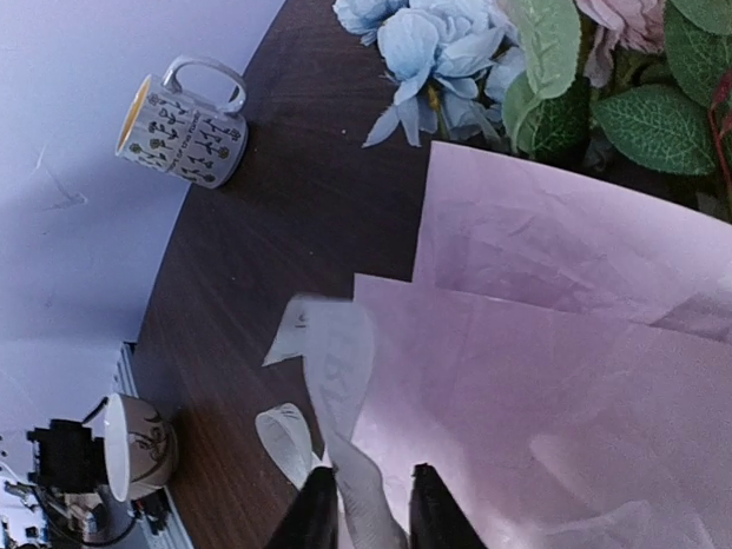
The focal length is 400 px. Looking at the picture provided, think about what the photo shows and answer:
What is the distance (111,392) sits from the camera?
599mm

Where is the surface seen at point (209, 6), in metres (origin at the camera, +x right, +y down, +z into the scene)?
(-0.210, -0.358, 0.423)

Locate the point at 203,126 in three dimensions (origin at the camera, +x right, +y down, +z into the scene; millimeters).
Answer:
(-154, -140, 340)

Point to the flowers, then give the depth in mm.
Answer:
[444,37], 144 mm

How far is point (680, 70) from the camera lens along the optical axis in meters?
0.081

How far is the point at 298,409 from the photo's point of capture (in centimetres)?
24.4

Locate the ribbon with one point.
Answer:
(332, 366)

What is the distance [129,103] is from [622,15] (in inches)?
21.20

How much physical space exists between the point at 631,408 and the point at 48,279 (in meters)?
0.657

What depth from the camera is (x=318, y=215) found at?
27.1cm

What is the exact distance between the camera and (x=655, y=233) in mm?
75

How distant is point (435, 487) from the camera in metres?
0.079

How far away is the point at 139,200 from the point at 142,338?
196 millimetres

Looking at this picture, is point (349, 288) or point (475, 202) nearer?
point (475, 202)

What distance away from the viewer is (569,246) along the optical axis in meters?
0.100

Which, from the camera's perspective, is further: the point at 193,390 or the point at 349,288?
the point at 193,390

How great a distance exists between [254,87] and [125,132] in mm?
155

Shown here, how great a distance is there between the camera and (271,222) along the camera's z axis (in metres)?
0.312

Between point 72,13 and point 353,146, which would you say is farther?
point 72,13

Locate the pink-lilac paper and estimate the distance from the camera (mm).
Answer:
(551, 378), 90 mm

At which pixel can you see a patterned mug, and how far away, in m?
(183, 119), 0.324 m
